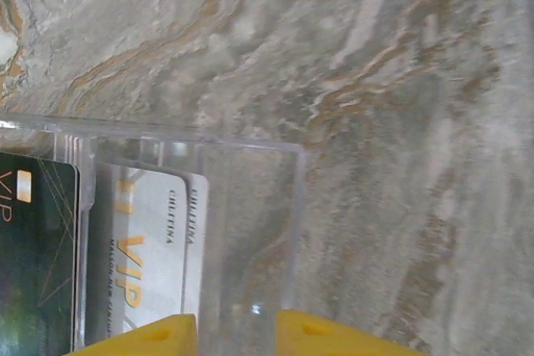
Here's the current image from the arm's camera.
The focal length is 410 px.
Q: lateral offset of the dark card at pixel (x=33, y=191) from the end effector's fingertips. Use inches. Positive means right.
-2.7
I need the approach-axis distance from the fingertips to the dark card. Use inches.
2.2
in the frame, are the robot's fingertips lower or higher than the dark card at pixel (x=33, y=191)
lower
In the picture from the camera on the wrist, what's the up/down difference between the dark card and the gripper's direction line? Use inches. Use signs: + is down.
-0.3
